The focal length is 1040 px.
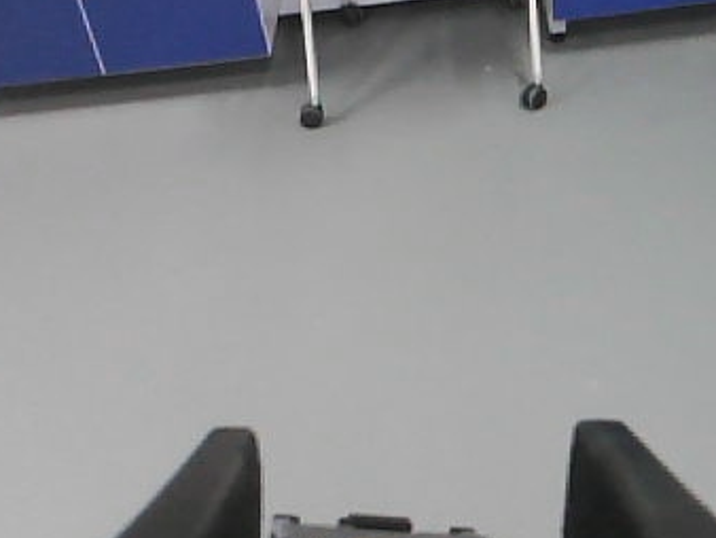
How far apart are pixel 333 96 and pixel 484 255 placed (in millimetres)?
728

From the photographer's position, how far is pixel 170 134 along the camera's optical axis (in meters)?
2.37

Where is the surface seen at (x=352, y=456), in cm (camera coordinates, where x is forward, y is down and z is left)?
(151.7, 26.9, 0.7)

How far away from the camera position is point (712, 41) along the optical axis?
7.642ft

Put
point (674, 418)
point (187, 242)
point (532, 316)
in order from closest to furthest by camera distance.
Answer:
point (674, 418) < point (532, 316) < point (187, 242)

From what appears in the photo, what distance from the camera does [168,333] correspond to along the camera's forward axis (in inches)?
71.04

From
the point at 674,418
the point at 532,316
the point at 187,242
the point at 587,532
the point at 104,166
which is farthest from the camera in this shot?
the point at 104,166

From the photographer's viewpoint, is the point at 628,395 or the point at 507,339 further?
the point at 507,339

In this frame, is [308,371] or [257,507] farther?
[308,371]

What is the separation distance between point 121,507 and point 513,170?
97.8 centimetres

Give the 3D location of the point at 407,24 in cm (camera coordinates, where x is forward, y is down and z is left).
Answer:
(265.0, -62.6, -12.6)

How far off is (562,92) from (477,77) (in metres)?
0.21

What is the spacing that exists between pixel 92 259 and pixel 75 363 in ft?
0.97

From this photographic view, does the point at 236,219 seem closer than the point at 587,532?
No

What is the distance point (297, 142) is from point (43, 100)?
74.2cm

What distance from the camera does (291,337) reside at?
68.56 inches

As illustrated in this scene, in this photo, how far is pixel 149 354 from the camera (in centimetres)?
177.1

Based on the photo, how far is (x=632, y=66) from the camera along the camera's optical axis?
90.31 inches

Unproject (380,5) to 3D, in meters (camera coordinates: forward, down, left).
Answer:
(2.747, -0.698, -0.058)

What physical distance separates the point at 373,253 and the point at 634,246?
18.21 inches

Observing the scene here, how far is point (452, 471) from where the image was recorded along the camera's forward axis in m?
1.46

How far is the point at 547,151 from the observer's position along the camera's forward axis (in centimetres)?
207.3

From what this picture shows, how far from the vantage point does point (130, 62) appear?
247.1cm
